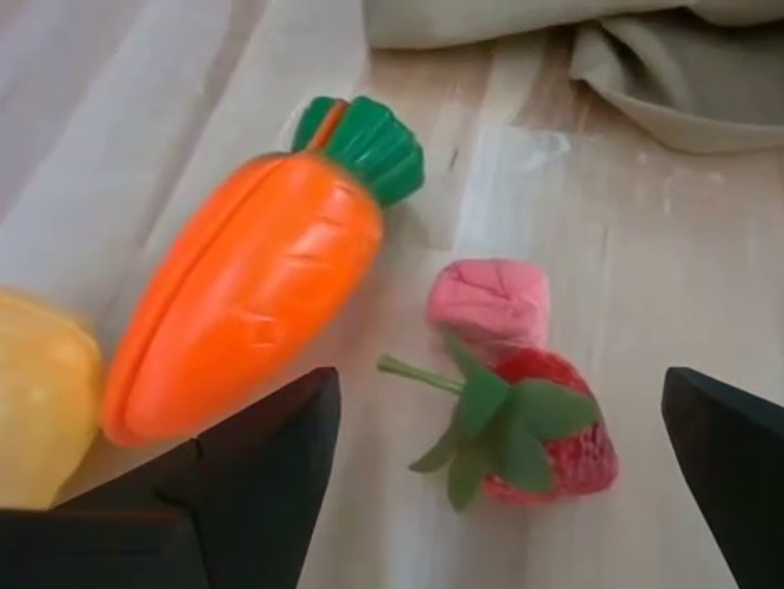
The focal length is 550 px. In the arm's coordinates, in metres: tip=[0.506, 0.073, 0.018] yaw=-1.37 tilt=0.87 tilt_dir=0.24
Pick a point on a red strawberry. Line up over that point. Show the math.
Red strawberry: at (536, 436)
Where the gripper would land: (518, 392)
Offset right in the picture: about 0.002 m
Offset up in the picture: about -0.011 m
Picture right, in the arm's axes = (cos(yaw), sin(yaw)) = (cos(-1.37), sin(-1.37)) = (0.199, -0.980)
Picture up, in the arm's axes = (-sin(yaw), cos(yaw)) = (0.980, 0.199)
Move = offset right * picture right + offset up * picture up = 0.002 * (0.199, -0.980) + (-0.011) * (0.980, 0.199) = (-0.010, -0.004) m
Target = tip + move = (0.506, 0.073) + (-0.010, -0.004) = (0.496, 0.069) m
Distance to move = sqrt((-0.010)^2 + (-0.004)^2) = 0.011 m
Already lined up (within 0.02 m)? 0.011 < 0.02, so yes
